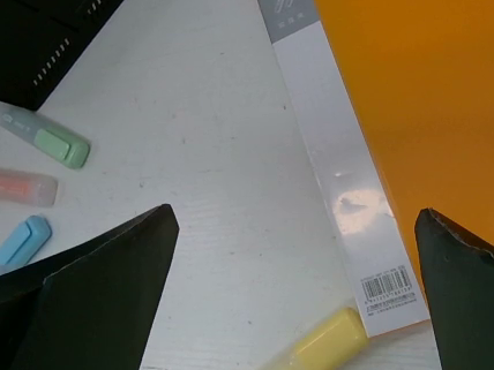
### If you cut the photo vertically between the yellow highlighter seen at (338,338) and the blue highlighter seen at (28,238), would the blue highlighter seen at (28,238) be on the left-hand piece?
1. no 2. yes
2

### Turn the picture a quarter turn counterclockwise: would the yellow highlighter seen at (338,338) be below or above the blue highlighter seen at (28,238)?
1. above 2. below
1

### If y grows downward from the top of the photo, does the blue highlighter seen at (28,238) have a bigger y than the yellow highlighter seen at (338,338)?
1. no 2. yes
1

